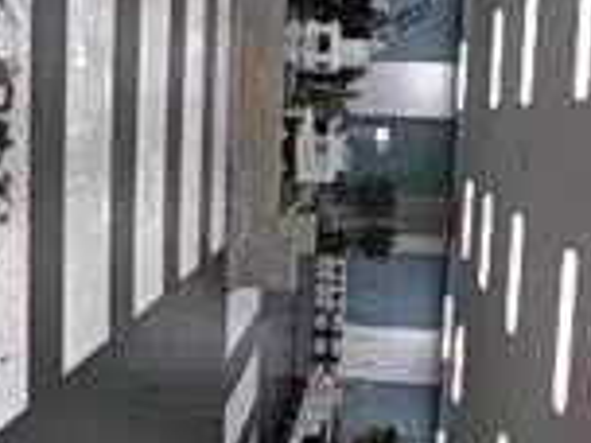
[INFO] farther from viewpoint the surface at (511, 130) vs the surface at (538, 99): the surface at (511, 130)
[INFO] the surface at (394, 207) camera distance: 43.5 ft
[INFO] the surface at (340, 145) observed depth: 31.5 ft
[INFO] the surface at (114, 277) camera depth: 12.6 ft
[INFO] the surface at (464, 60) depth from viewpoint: 41.8 ft
